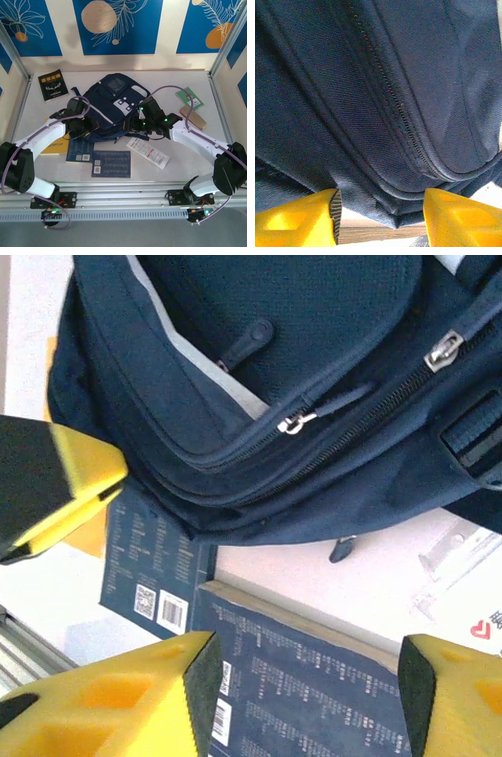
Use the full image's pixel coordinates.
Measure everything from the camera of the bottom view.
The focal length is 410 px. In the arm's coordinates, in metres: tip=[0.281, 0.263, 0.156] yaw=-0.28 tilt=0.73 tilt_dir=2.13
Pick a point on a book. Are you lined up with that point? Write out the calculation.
Book: at (296, 710)
Going straight down, the gripper lands at: (460, 573)
Offset right in the picture ≈ -0.098 m
Offset up in the picture ≈ -0.095 m
Picture right, in the arm's axes = (cos(yaw), sin(yaw)) = (cos(-0.28), sin(-0.28)) = (0.961, -0.276)
Picture up, in the arm's axes = (-sin(yaw), cos(yaw)) = (0.276, 0.961)
Move = offset right * picture right + offset up * picture up = -0.098 * (0.961, -0.276) + (-0.095) * (0.276, 0.961) = (-0.120, -0.064) m
Target = tip + move = (0.281, 0.263) + (-0.120, -0.064) = (0.161, 0.199) m
Distance to move = sqrt((-0.120)^2 + (-0.064)^2) = 0.136 m
Lined up (within 0.02 m)? 0.136 >= 0.02, so no
